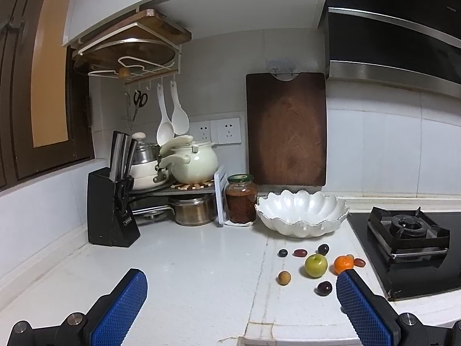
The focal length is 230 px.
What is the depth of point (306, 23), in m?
0.569
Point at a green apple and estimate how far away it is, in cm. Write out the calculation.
Pixel: (315, 265)
Edges: (316, 253), (316, 278)
Apparent size = 278 - 253 = 25 px
Physical size ≈ 5.0 cm
Distance from the camera = focal length · physical size / apparent size = 230 · 5.0 / 25 = 46.0 cm
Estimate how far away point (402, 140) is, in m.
0.676
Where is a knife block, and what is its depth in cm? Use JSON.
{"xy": [110, 218], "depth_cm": 58.3}
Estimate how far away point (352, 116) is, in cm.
69.3
